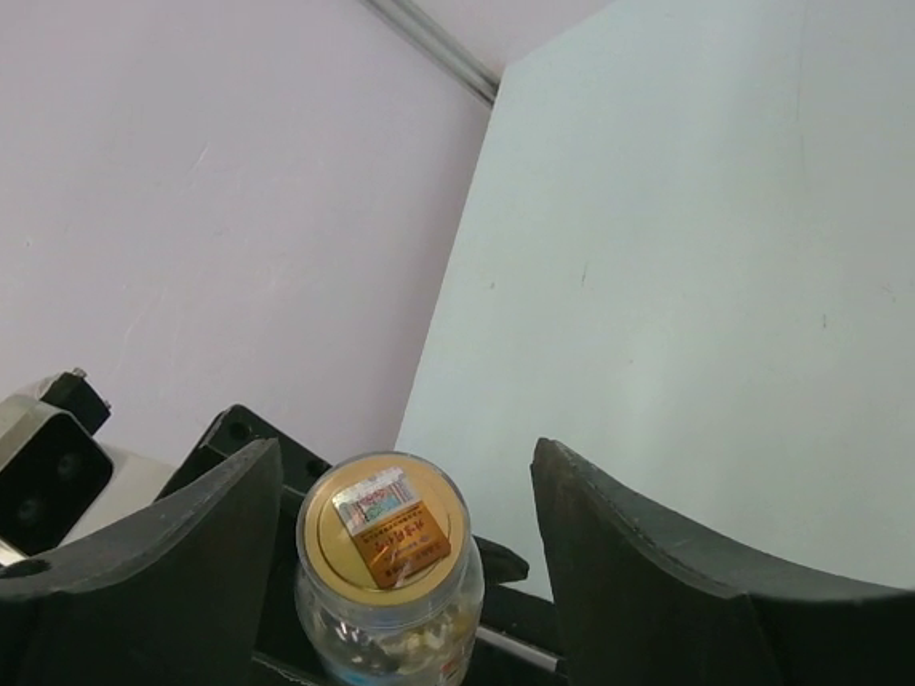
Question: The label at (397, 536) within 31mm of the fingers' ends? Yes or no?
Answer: Yes.

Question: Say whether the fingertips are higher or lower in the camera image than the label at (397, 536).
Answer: Higher.

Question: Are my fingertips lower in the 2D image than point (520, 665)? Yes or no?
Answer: No.

